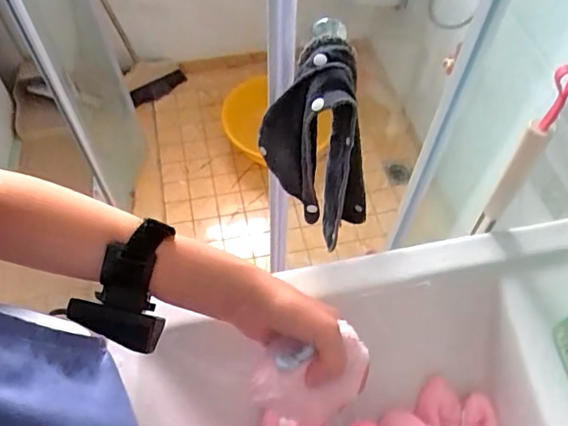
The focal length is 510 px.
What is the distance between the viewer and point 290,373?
0.373 meters

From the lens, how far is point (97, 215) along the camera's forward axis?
0.382m

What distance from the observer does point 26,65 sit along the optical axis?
5.310 feet

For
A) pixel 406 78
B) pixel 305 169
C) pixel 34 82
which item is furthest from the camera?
pixel 34 82

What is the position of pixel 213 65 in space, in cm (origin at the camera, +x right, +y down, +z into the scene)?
(-24.1, -50.7, 174.5)

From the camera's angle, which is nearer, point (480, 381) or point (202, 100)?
point (480, 381)

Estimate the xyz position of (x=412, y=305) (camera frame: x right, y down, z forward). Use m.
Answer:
(0.129, 0.093, 0.504)

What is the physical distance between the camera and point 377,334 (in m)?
0.511

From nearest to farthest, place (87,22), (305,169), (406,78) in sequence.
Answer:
(305,169) → (406,78) → (87,22)

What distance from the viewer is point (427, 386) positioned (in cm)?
51.4

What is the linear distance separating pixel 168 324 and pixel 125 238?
10.0 cm

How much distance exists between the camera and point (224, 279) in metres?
0.382

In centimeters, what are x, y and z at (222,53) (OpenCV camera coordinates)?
(-20.7, -53.8, 171.2)

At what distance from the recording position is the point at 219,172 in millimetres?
1655

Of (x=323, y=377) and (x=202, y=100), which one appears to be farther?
(x=202, y=100)

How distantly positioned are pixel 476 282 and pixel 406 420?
0.150 meters

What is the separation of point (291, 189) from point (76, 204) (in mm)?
269

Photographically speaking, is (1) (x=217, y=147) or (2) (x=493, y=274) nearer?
(2) (x=493, y=274)

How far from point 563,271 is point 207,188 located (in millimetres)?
1305

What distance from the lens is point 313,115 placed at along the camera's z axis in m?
0.470

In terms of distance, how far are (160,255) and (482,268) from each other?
0.309 meters

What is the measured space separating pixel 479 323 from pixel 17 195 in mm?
426

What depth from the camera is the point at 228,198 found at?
1687 millimetres
